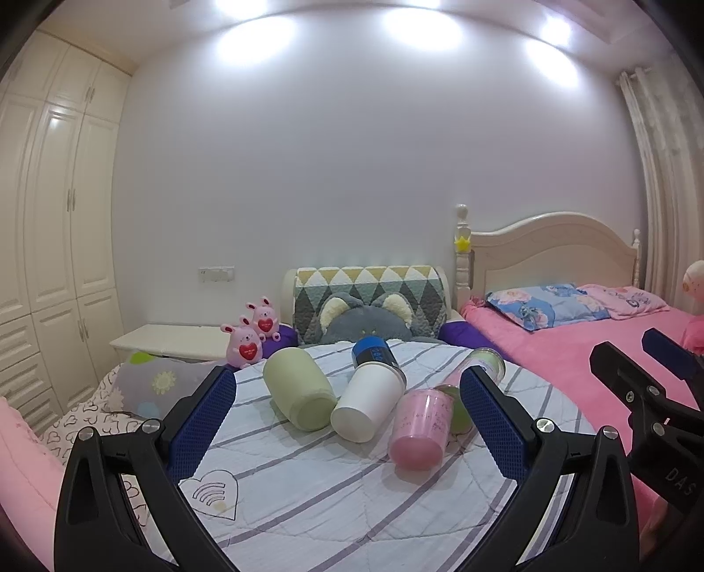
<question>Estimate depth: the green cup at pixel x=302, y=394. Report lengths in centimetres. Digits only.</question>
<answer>28.3</answer>
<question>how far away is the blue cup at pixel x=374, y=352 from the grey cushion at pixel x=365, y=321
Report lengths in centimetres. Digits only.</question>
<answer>62.6</answer>
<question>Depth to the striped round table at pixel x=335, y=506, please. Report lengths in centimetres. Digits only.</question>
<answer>17.9</answer>
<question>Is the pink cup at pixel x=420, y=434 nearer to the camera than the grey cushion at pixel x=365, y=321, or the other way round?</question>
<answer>pink cup</answer>
